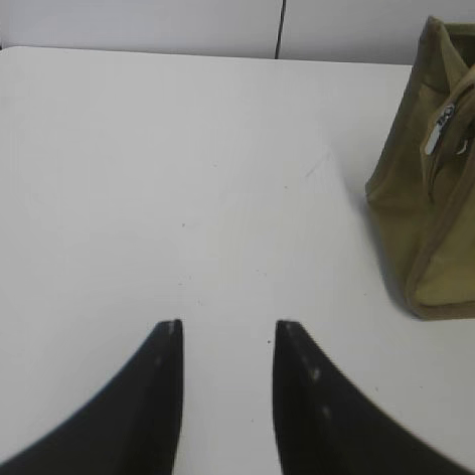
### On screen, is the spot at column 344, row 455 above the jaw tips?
No.

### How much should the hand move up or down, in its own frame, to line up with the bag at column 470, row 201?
The up/down offset of the bag at column 470, row 201 from the tool axis, in gripper coordinates, is 3.4 centimeters down.

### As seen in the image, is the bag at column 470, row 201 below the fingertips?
No.

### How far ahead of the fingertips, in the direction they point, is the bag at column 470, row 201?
The along-axis distance from the fingertips to the bag at column 470, row 201 works out to 23.5 centimeters.

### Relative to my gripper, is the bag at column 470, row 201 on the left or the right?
Relative to the gripper, the bag at column 470, row 201 is on the right.

